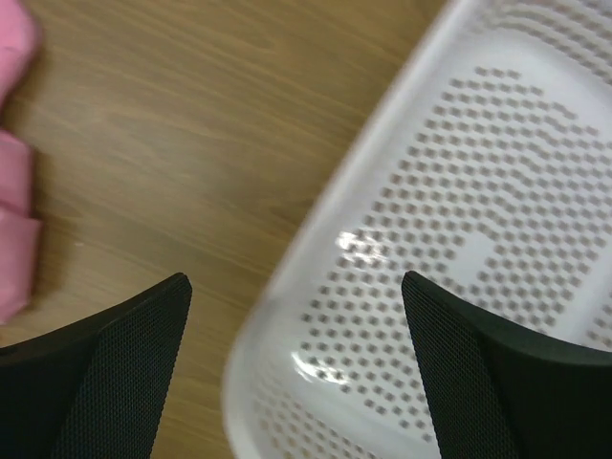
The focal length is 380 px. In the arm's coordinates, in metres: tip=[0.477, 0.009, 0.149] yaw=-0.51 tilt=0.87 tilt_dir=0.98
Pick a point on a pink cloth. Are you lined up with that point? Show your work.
Pink cloth: at (20, 37)
Where the gripper would land, going straight down: (285, 256)
Gap right in the image ≈ -0.180 m
Gap up in the image ≈ 0.155 m
Image right, in the arm's axes = (cos(yaw), sin(yaw)) = (cos(-0.51), sin(-0.51)) = (0.873, -0.488)
Image up, in the arm's axes = (-sin(yaw), cos(yaw)) = (0.488, 0.873)
Move = gap right · image right + gap up · image up = -0.180 · (0.873, -0.488) + 0.155 · (0.488, 0.873) = (-0.082, 0.223) m
Target = tip + move = (0.477, 0.009) + (-0.082, 0.223) = (0.395, 0.232) m
Distance to move = √((-0.082)² + 0.223²) = 0.238 m
Lined up (within 0.02 m)? 0.238 ≥ 0.02, so no
